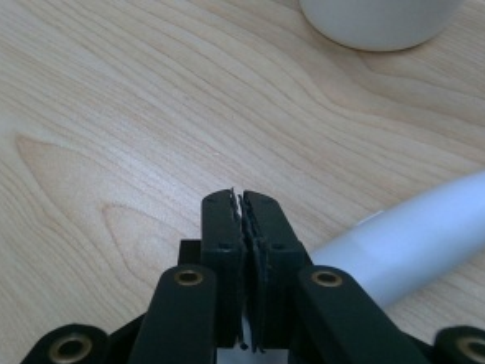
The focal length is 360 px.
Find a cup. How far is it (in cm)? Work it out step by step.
Location: (370, 25)
Endpoints: (313, 25), (444, 25)
Size in the image = 444 − 313 = 131 px
True size ≈ 5.3 cm
Distance from the camera = focal length × true size ÷ size in the image = 360 × 5.3 ÷ 131 = 14.6 cm
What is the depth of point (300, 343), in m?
0.071
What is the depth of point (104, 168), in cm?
14.6
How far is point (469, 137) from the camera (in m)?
0.136
